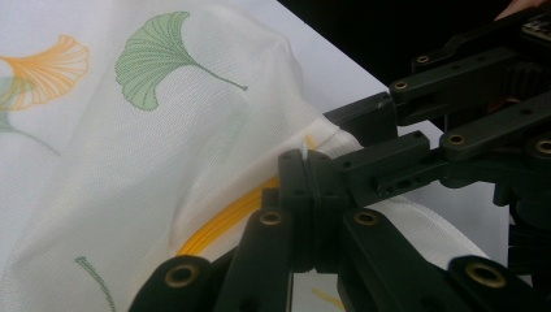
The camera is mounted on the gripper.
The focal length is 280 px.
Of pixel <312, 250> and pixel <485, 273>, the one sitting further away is pixel <312, 250>.
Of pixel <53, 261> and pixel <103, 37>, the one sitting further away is pixel <103, 37>.
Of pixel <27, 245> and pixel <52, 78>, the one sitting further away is pixel <52, 78>.
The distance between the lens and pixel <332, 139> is 11 centimetres.
